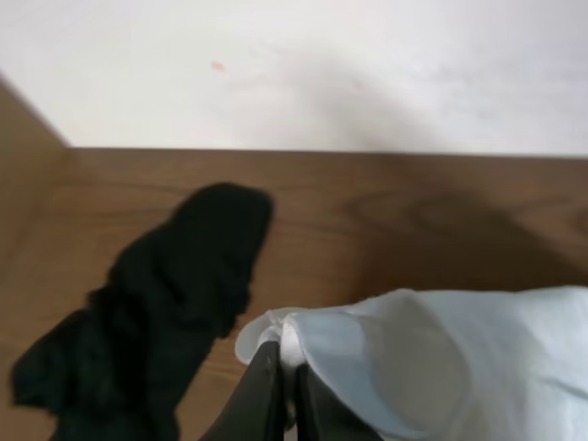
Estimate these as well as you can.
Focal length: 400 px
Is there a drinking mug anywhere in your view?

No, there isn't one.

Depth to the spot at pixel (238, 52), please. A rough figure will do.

48 centimetres

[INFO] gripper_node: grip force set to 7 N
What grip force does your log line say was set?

7 N

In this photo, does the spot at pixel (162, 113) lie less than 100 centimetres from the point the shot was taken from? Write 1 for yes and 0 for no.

1

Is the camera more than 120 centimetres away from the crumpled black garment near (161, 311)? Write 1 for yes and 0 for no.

0

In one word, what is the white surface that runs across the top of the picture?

Wall

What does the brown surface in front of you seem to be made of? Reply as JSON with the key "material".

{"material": "wood"}

